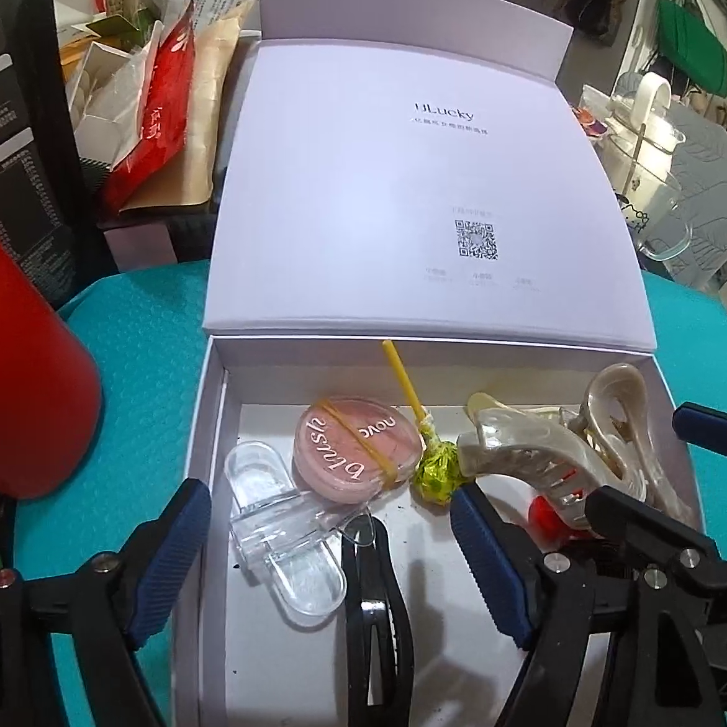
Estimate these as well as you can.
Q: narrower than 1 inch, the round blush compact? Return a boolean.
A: False
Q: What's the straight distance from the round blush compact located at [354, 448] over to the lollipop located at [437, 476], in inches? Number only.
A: 1.4
